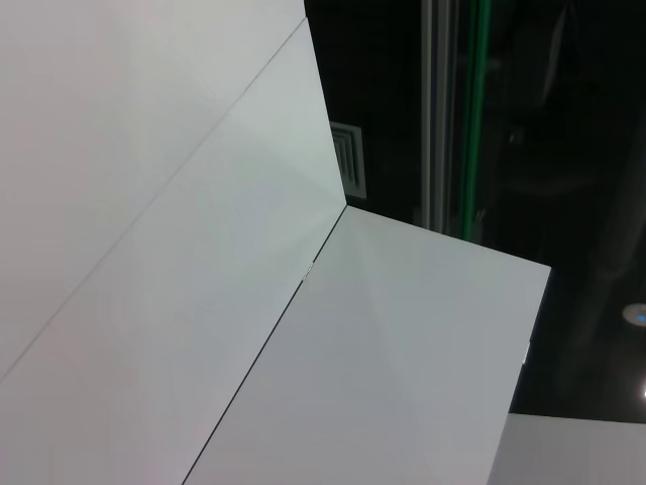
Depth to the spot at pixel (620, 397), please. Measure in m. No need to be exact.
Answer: 4.3 m
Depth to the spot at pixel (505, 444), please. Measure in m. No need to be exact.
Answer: 1.5 m
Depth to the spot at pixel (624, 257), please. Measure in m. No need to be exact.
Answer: 3.2 m
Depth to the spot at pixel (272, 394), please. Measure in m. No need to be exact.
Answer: 1.0 m
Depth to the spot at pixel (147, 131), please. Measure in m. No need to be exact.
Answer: 0.7 m
